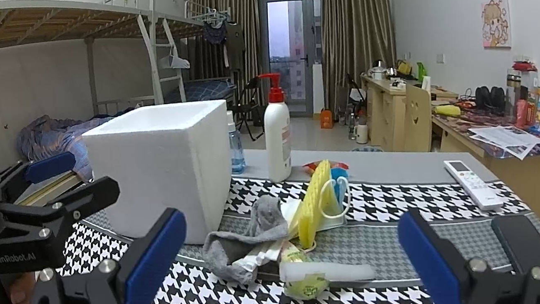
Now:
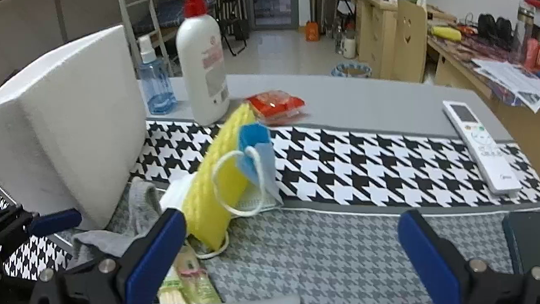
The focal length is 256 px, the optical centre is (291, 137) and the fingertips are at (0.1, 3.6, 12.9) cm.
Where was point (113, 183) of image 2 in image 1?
[218, 211]
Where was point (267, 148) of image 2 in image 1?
[345, 181]
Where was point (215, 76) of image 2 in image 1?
[287, 147]
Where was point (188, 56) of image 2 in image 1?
[272, 130]
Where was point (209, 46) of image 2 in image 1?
[286, 124]
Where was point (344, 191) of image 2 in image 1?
[383, 215]
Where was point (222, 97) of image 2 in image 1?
[289, 163]
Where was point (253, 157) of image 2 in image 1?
[340, 185]
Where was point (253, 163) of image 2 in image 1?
[339, 189]
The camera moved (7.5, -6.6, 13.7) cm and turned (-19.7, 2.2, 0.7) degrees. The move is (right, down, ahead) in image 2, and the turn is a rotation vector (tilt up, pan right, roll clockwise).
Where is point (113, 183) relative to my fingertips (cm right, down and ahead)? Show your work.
Same point in image 1: (218, 211)
Lens distortion: too large to triangulate
Estimated depth ~ 22.3 cm
Right of the camera ~ -19.0 cm
Down from the camera ~ 4.9 cm
From the fingertips = (right, down, depth) - fingertips = (-19.0, 4.9, 22.3) - (0.1, 3.6, 12.9) = (-19.1, 1.3, 9.4) cm
Between the fingers? no
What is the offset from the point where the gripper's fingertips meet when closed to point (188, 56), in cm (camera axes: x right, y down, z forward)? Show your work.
Same point in image 1: (272, 130)
Lens distortion: too large to triangulate
Estimated depth ~ 27.8 cm
Right of the camera ~ -12.3 cm
Down from the camera ~ -9.7 cm
From the fingertips = (right, down, depth) - fingertips = (-12.3, -9.7, 27.8) - (0.1, 3.6, 12.9) = (-12.4, -13.3, 14.9) cm
Between the fingers? no
